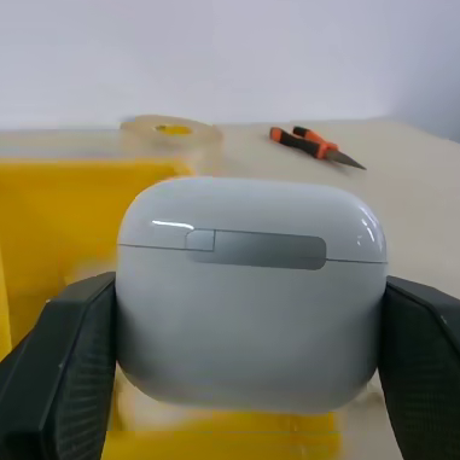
Q1. Would you mind estimating how wide the white case at (x=249, y=287) is? Tell me briefly.
A1. About 4.9 cm across.

Q2. Along the viewing direction, how far away is the white case at (x=249, y=287)? Tell me briefly.
A2. The white case at (x=249, y=287) sits about 8.6 cm away.

